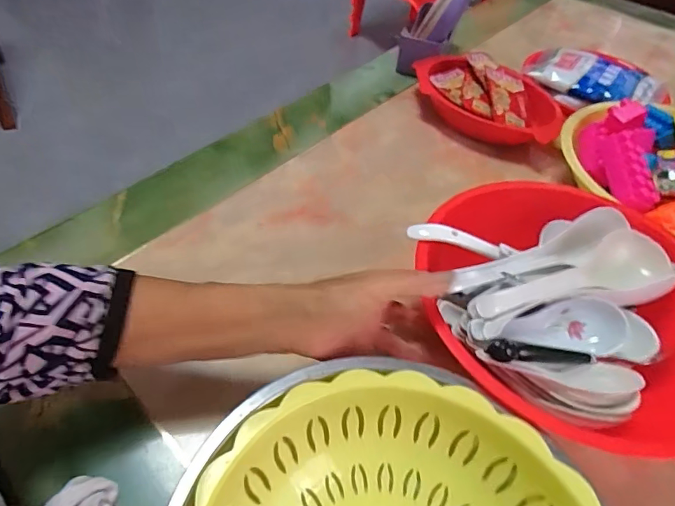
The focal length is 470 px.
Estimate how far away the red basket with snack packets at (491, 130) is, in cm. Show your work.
Edge pixels: (415, 75), (564, 119)
Actual span ~ 21.3 cm
Span in the image = sqrt((564 - 415)**2 + (119 - 75)**2) = 155 px
Depth = focal length * actual span / span in the image = 470 * 21.3 / 155 = 64.6 cm
